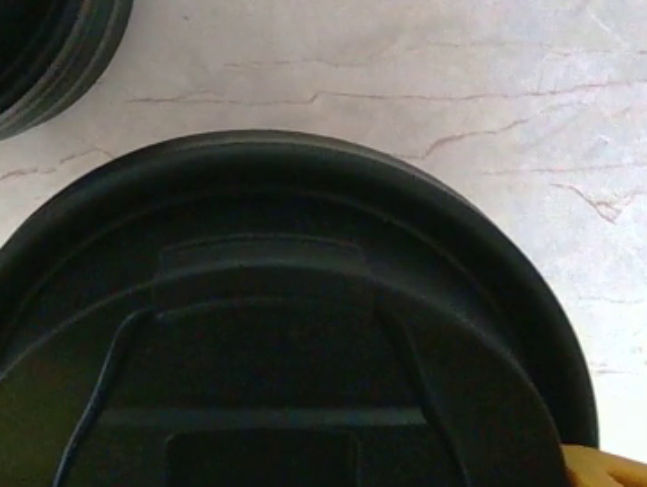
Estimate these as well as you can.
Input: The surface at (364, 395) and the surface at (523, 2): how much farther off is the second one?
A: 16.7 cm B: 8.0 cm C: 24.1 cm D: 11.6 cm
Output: D
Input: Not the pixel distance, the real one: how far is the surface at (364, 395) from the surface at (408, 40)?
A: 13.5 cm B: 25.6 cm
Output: A
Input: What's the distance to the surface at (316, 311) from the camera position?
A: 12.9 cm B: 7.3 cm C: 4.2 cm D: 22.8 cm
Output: B
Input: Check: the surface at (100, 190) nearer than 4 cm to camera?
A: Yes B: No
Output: B
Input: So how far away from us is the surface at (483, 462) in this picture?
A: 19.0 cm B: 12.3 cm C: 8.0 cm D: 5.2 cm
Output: C
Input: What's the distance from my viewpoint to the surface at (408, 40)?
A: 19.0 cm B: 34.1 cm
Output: A
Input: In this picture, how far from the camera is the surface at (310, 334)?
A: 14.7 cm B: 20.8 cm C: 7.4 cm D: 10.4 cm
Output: C
